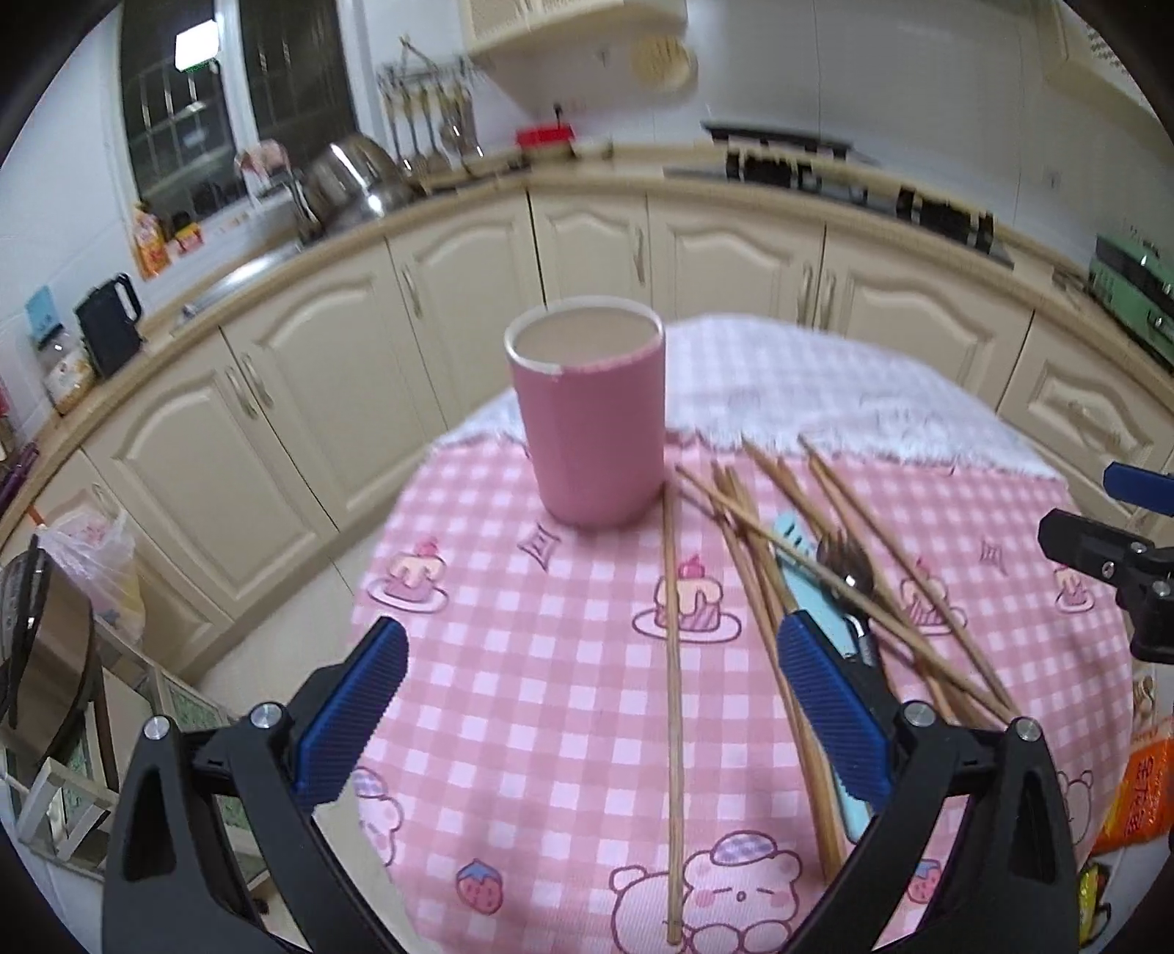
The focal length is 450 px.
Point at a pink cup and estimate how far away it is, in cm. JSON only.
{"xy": [577, 459], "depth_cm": 22.8}
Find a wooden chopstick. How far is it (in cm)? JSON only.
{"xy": [886, 538], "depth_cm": 23.6}
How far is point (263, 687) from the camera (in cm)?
87.9
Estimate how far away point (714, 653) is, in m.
0.206
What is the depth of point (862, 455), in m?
0.284
